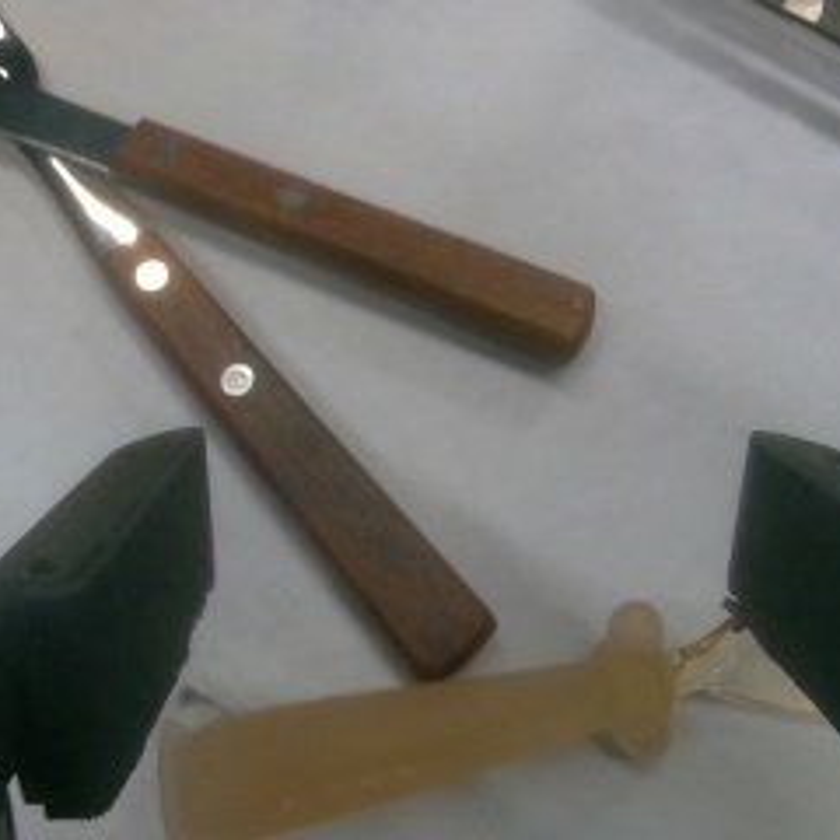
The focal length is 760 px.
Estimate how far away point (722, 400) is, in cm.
15.0
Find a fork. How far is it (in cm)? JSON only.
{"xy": [421, 600], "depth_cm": 12.5}
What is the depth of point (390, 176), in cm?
16.3
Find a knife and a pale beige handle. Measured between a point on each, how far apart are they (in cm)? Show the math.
Knife: pixel (530, 306), depth ≈ 14.2 cm
Pale beige handle: pixel (281, 768), depth ≈ 12.1 cm
Offset in the image plane ≈ 8.8 cm
Depth offset = 14.2 - 12.1 = 2.1 cm
Straight-line distance = sqrt(offset in the image plane^2 + depth offset^2) = sqrt(8.8^2 + 2.1^2) = 9.0 cm
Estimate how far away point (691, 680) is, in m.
0.132
